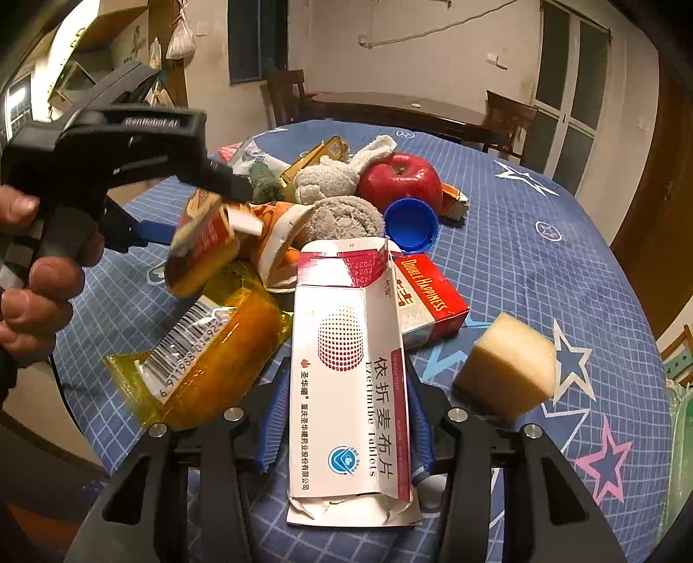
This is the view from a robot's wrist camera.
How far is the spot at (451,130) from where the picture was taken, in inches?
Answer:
35.5 inches
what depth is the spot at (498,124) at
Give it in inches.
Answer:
46.7 inches
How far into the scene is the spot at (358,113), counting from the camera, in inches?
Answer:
39.2 inches
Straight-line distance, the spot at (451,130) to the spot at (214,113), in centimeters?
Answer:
135.2 centimeters
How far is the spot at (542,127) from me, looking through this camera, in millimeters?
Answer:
1489 millimeters
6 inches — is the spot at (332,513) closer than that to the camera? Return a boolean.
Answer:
True
